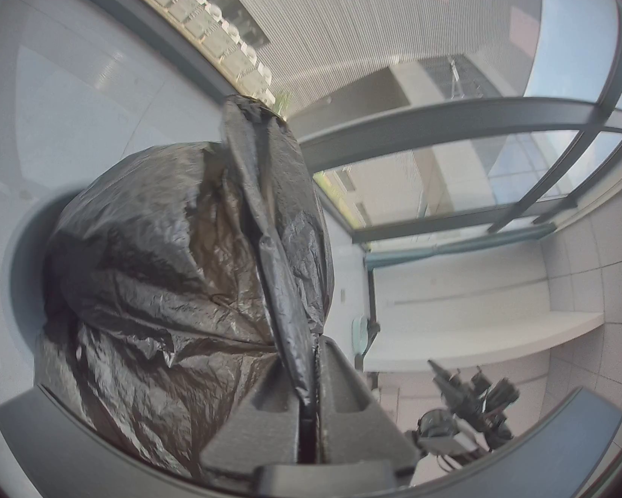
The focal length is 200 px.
- depth to pixel 284,77: 0.6 m
- camera depth of pixel 347,208: 1.6 m
- true distance pixel 388,324 to pixel 372,274: 0.7 m
